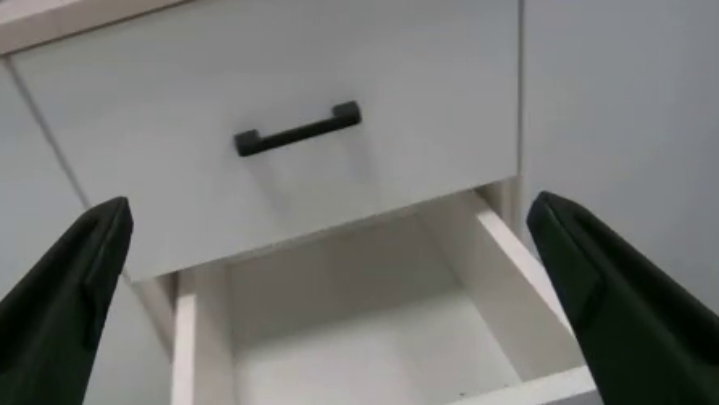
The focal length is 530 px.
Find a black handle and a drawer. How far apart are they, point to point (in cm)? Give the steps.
Black handle: pixel (250, 142), depth ≈ 41.9 cm
Drawer: pixel (379, 29), depth ≈ 40.0 cm
Gap in the image plane ≈ 12.9 cm
Depth gap = 41.9 - 40.0 = 1.9 cm
Distance = √(gap in the image plane² + depth gap²) = √(12.9² + 1.9²) = 13.0 cm
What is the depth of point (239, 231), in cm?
47.9
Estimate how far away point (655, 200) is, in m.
0.53
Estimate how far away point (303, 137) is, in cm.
41.7
